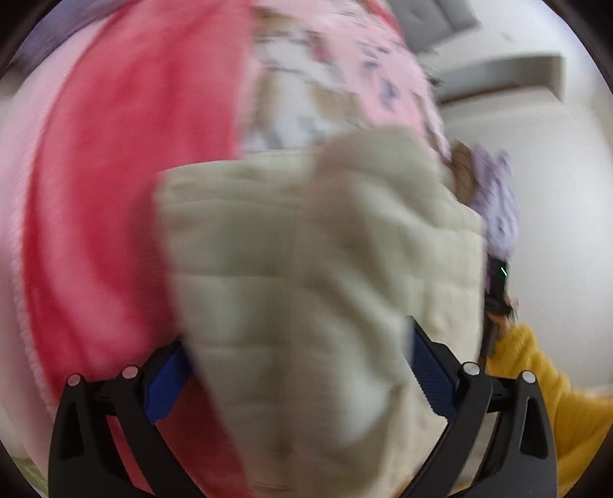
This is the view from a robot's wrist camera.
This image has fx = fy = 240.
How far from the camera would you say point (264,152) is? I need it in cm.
Estimated at 12.7 centimeters.
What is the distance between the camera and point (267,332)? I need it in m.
Approximately 0.095 meters.
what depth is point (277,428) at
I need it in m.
Around 0.091 meters.
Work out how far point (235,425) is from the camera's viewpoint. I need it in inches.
3.4 inches, roughly.
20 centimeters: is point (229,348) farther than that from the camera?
No.
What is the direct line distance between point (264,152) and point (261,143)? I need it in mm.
Roughly 7 millimeters.
